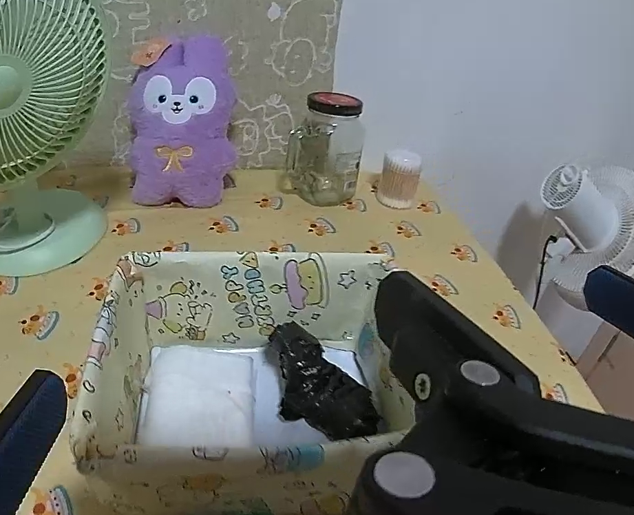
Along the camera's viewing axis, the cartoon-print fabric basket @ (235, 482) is 17.5 cm out.
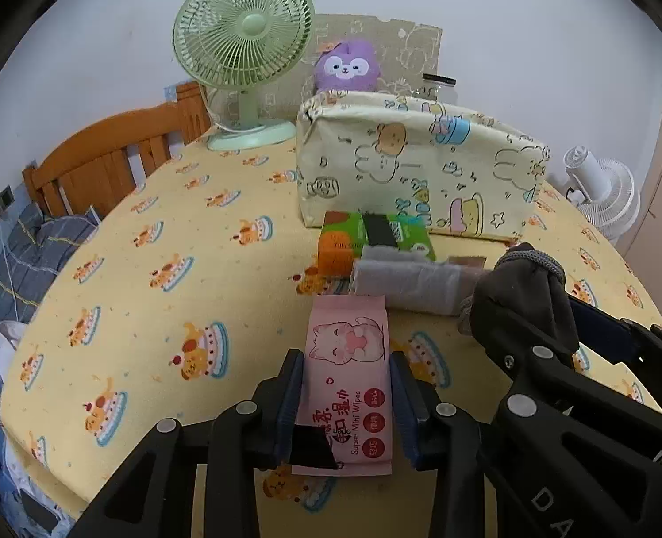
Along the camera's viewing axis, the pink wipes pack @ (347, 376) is 10.9 cm out.
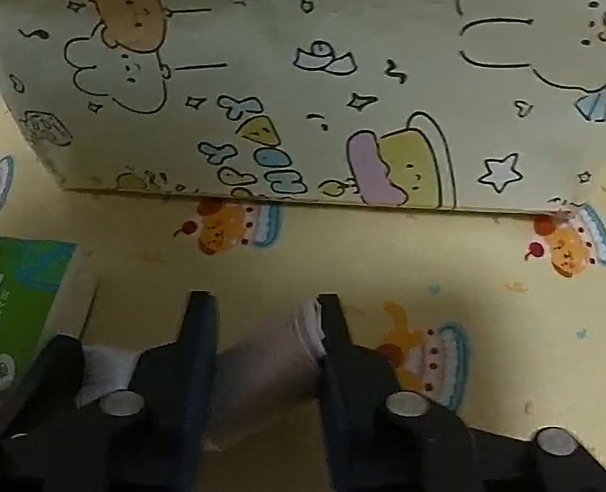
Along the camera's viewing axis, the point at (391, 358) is 13.6 cm out.
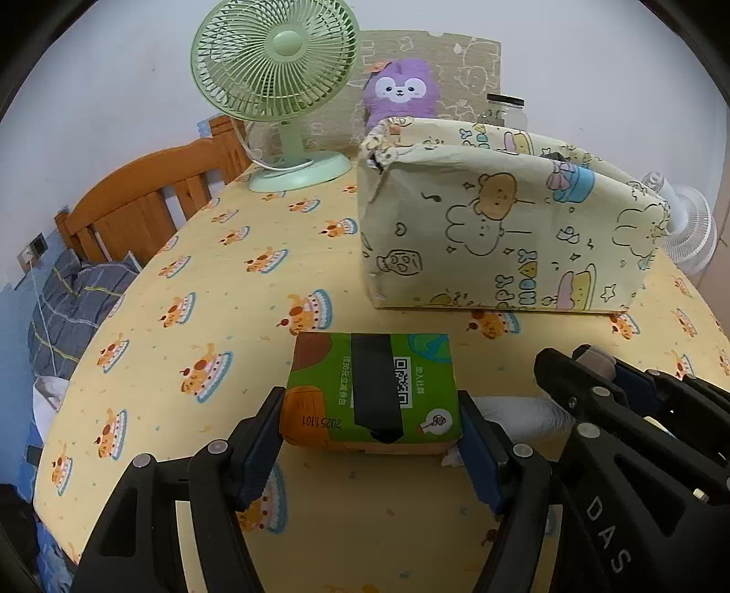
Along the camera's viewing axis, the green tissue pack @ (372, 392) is 10.6 cm out.
